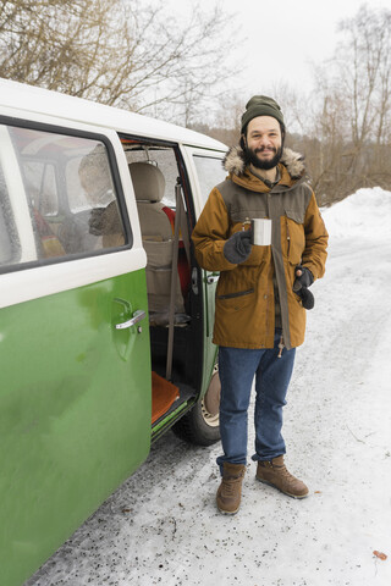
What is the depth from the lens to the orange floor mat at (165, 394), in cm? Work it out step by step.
Edge pixels: (153, 371), (153, 424)
Physical span parallel to the image plane: about 32.0 cm
Span in pixels = 424 - 371 = 53 px
Focal length: about 450 px
Depth = focal length * physical span / span in pixels = 450 * 32.0 / 53 = 271.7 cm
